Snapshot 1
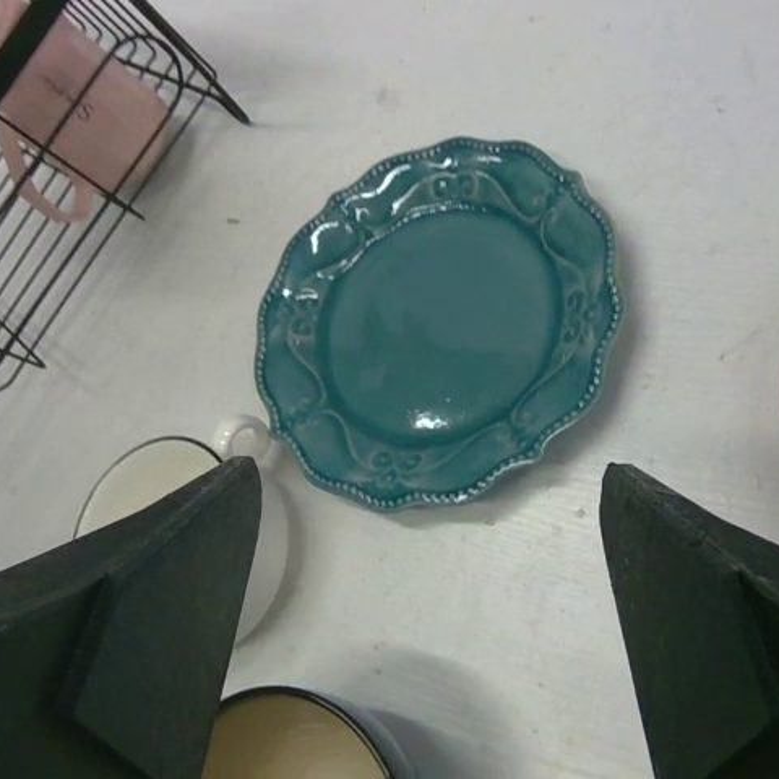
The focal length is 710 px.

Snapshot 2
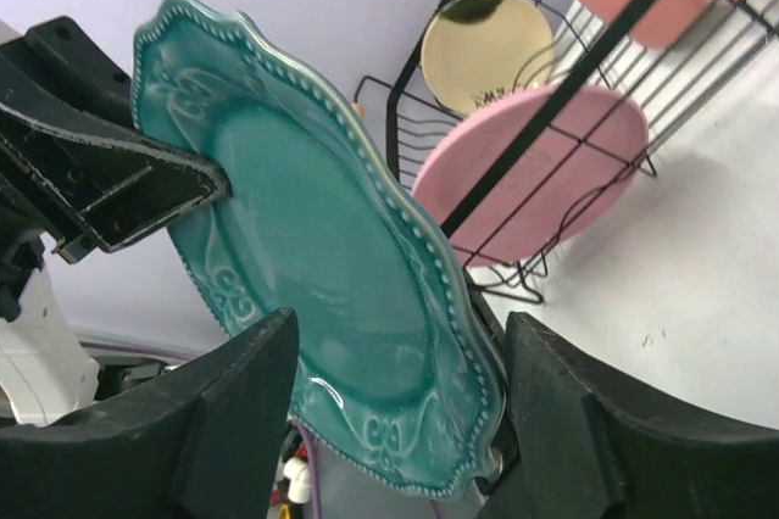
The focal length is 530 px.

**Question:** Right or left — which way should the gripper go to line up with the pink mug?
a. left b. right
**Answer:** b.

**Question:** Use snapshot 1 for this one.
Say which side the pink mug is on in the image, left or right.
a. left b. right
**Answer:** a.

